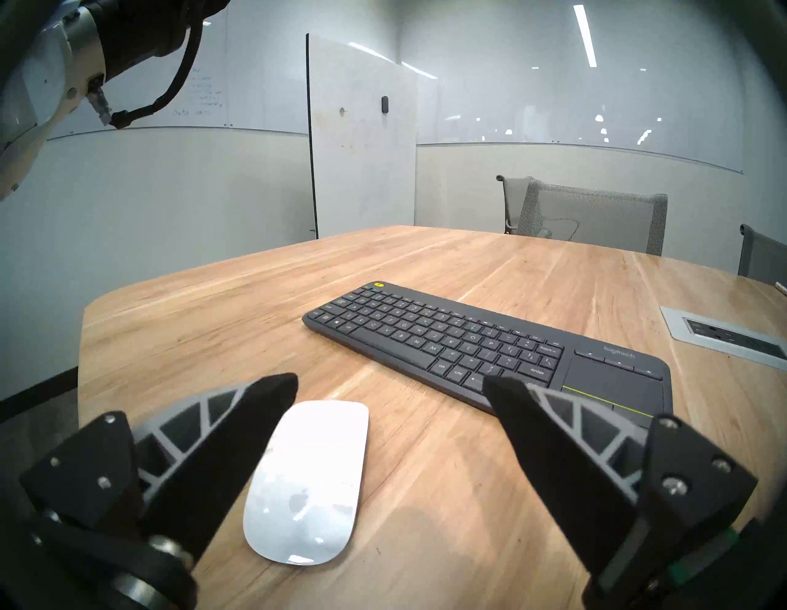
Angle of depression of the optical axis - 23°
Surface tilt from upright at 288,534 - 84°
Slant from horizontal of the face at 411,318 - 3°
